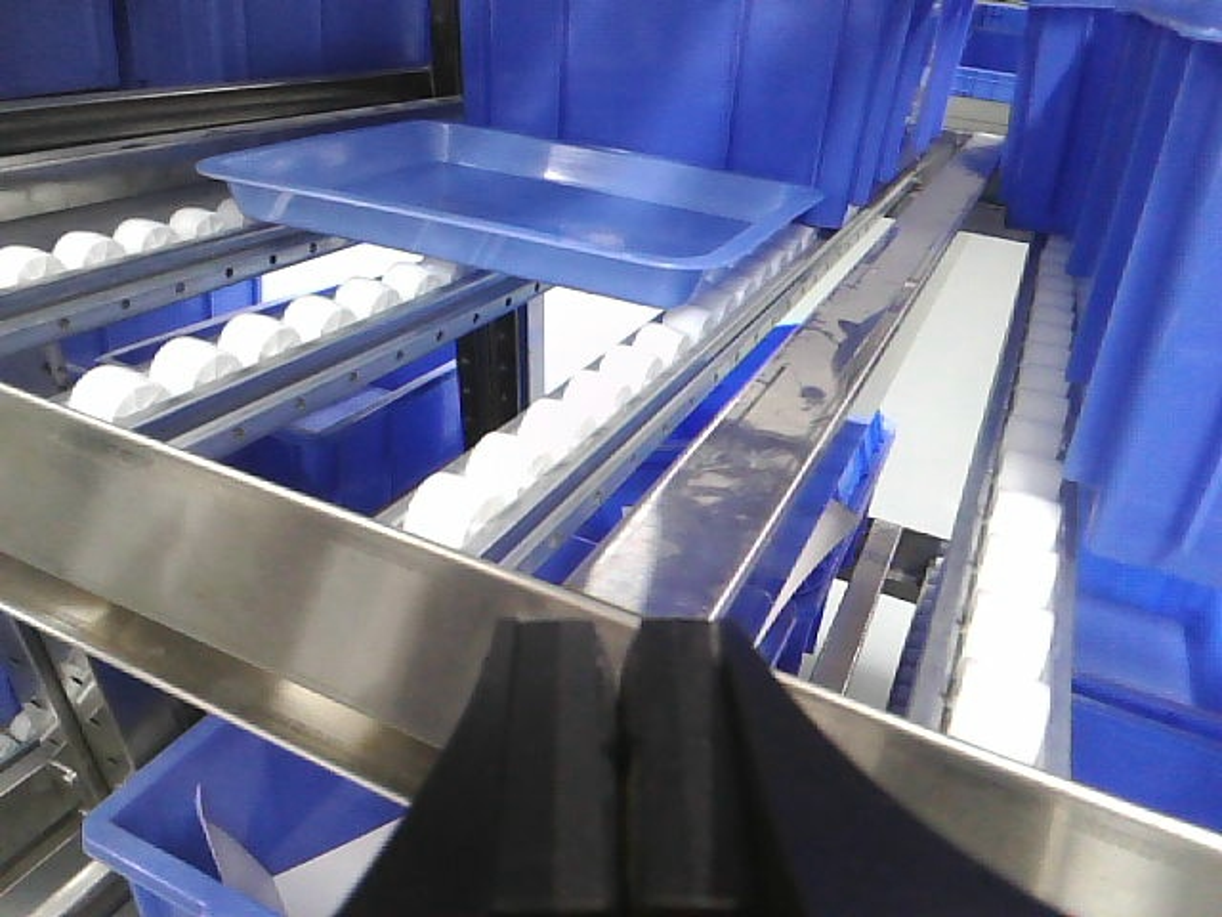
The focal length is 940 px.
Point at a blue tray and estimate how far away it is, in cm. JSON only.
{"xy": [505, 201], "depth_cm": 65.6}
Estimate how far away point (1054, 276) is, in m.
0.61
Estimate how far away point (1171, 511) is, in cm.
30.5
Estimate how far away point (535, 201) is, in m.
0.66
